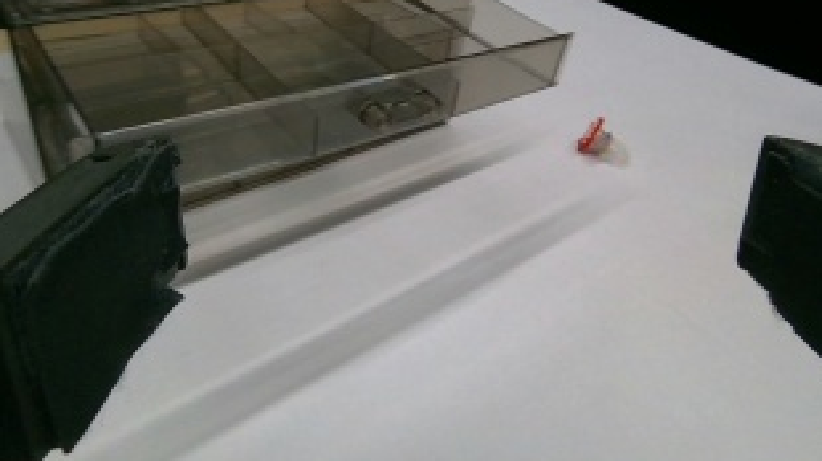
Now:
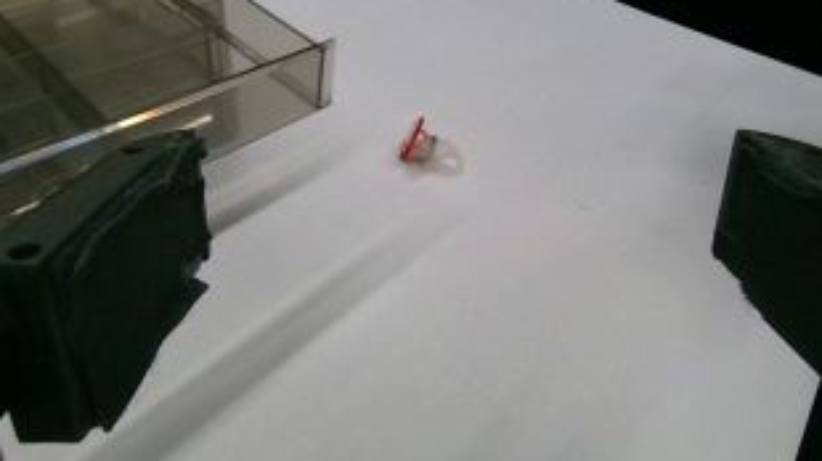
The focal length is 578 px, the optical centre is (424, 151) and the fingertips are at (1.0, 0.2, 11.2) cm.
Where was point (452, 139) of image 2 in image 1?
[623, 139]
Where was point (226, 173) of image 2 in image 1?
[435, 147]
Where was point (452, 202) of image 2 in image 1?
[623, 185]
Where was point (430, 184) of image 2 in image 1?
[604, 170]
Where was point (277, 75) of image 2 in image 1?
[513, 59]
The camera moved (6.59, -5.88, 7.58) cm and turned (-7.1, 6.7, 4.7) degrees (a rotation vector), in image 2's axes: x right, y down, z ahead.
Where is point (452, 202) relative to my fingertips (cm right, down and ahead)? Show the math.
Match in image 1: (623, 185)
Lens distortion: small
Corrected for the turn = (623, 185) rotated by (7.1, -6.7, -4.7) degrees = (549, 100)
Parallax in y = 100 - 202 = -102 px
Pixels from centre = 100 - 151 = -51 px
Depth = (focal length * move down - pixels from centre * move ahead) / parallax = (578 * (-5.88) - (-51) * 7.58) / (-102) = (-3398.64 - (-386.58)) / (-102) = -3012.06 / (-102) = 29.5 cm
Right of the camera = (x - centre x) * depth / focal length = (452 - 424) * 29.5 / 578 = 1.4 cm
Down from the camera = (y - centre y) * depth / focal length = (202 - 151) * 29.5 / 578 = 2.6 cm
From the fingertips = (right, down, depth) - fingertips = (1.4, 2.6, 29.5) - (1.0, 0.2, 11.2) = (0.4, 2.4, 18.3) cm
If I closed now, would that point be between the fingertips? no
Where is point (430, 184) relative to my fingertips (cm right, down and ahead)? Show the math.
Match in image 1: (604, 170)
Lens distortion: small
Corrected for the turn = (604, 170) rotated by (7.1, -6.7, -4.7) degrees = (531, 87)
Parallax in x = 531 - 430 = 101 px
Pixels from centre = 531 - 424 = 107 px
Depth = (focal length * move right - pixels from centre * move ahead) / parallax = (578 * 6.59 - 107 * 7.58) / 101 = (3809.02 - 811.06) / 101 = 2997.96 / 101 = 29.7 cm
Right of the camera = (x - centre x) * depth / focal length = (430 - 424) * 29.7 / 578 = 0.3 cm
Down from the camera = (y - centre y) * depth / focal length = (184 - 151) * 29.7 / 578 = 1.7 cm
From the fingertips = (right, down, depth) - fingertips = (0.3, 1.7, 29.7) - (1.0, 0.2, 11.2) = (-0.7, 1.5, 18.5) cm
If I closed now, would that point be between the fingertips? no
